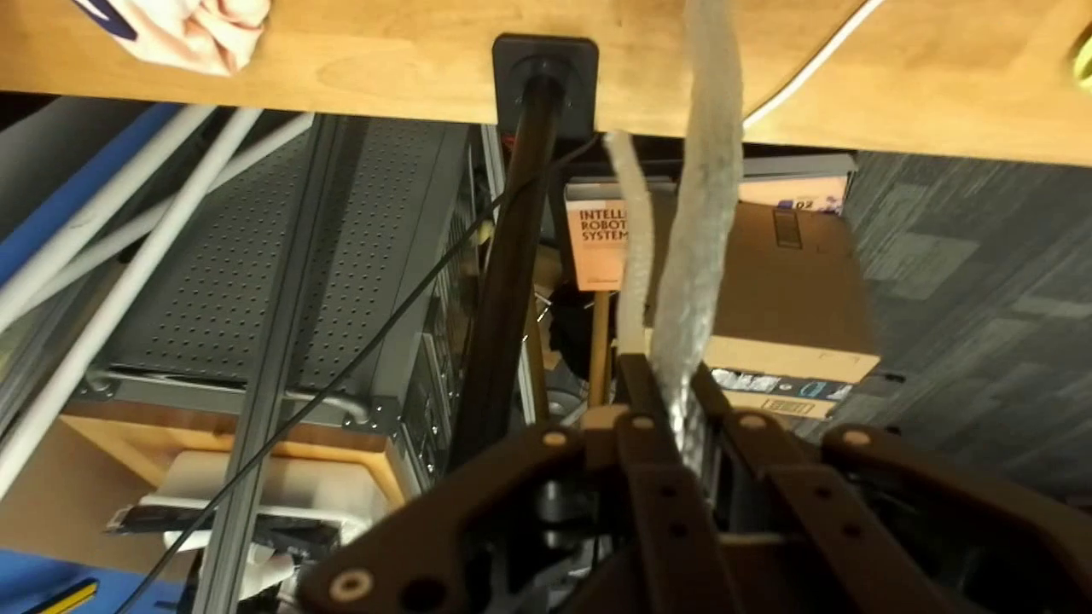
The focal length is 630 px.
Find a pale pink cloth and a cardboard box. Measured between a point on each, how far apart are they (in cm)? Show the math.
Pale pink cloth: pixel (199, 35), depth ≈ 42.2 cm
Cardboard box: pixel (790, 352), depth ≈ 85.4 cm
Offset in the image plane ≈ 61.6 cm
Depth offset = 85.4 − 42.2 = 43.2 cm
Straight-line distance = √(offset in the image plane² + depth offset²) = √(61.6² + 43.2²) = 75.2 cm
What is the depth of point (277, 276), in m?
0.985
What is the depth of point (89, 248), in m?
1.052
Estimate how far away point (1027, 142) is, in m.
0.465
